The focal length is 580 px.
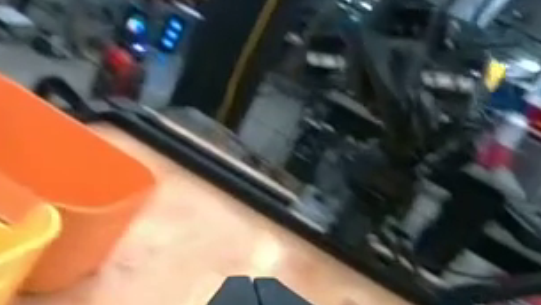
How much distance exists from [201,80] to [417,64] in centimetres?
398.1

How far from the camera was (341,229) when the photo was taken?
0.75 meters

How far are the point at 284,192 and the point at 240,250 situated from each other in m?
0.24

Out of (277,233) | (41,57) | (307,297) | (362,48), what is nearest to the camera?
(362,48)

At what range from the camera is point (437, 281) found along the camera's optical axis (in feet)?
2.76

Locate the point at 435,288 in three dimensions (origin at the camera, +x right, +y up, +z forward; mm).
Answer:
(209, -175, 753)

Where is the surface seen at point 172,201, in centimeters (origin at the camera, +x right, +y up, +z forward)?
(-11.1, -5.5, 64.1)

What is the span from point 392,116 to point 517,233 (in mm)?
650

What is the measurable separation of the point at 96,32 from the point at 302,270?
14.457 feet

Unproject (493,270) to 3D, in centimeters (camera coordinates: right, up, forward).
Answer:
(41.8, -22.5, 112.7)

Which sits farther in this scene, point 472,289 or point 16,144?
point 472,289

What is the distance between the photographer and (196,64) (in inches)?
174.89

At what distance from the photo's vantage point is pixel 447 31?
606 mm

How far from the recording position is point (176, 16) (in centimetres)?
471.6

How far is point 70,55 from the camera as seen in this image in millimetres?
4552

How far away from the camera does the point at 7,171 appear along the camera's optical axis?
18.53 inches

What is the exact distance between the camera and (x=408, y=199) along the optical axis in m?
0.72

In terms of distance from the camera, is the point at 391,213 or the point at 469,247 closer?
the point at 391,213

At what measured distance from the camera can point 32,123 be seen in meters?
0.47

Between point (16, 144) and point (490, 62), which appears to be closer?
point (16, 144)

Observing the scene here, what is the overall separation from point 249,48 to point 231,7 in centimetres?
32.1

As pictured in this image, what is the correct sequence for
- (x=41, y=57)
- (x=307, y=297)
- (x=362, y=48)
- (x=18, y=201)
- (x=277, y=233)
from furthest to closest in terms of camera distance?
(x=41, y=57), (x=277, y=233), (x=307, y=297), (x=362, y=48), (x=18, y=201)

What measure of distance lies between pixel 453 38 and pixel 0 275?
49.3 centimetres
